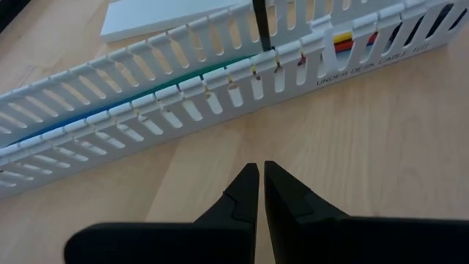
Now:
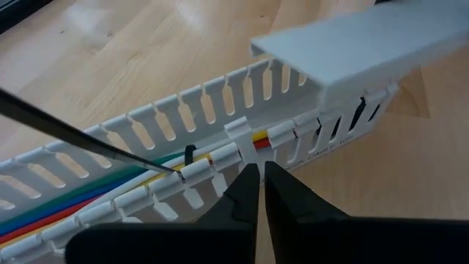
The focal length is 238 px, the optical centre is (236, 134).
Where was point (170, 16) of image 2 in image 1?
out of view
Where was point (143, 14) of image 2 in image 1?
out of view
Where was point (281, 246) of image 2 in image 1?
on the gripper
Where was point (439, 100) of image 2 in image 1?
out of view
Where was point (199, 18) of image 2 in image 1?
out of view
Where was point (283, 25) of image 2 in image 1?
out of view
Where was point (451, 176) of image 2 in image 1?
out of view
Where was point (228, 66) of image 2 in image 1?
out of view
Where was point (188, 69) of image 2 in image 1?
out of view
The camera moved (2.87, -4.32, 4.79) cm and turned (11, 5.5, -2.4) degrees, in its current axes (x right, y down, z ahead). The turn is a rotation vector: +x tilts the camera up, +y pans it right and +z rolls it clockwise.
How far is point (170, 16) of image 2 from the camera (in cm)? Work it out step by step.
Same point in image 1: out of view, so can't triangulate
Estimated depth: about 27.9 cm
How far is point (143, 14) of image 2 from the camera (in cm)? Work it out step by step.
Same point in image 1: out of view, so can't triangulate
Estimated depth: about 29.1 cm
